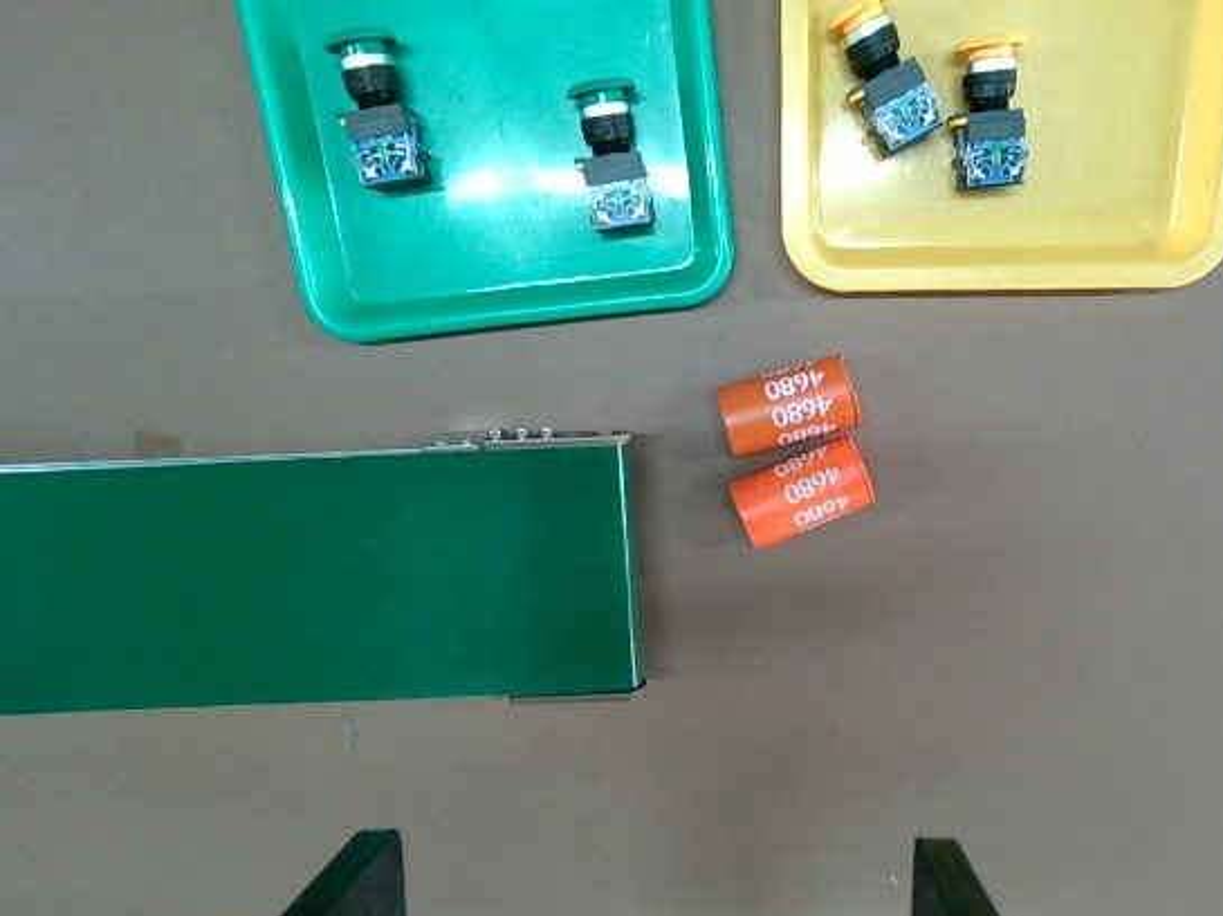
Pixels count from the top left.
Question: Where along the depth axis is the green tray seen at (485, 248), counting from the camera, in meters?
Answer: From the lens, the green tray seen at (485, 248) is about 0.52 meters away.

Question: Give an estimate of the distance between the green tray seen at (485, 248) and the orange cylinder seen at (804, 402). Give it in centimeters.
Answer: The distance separating the green tray seen at (485, 248) and the orange cylinder seen at (804, 402) is roughly 21 centimeters.

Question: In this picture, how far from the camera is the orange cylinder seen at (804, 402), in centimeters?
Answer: The camera sees the orange cylinder seen at (804, 402) at a depth of 51 centimeters.

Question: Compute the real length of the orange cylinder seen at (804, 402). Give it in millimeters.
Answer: Based on the photo, the length of the orange cylinder seen at (804, 402) is estimated at 79 millimeters.

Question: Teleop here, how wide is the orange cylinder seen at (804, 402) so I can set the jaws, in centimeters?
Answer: Side to side, the width of the orange cylinder seen at (804, 402) is about 4 centimeters.

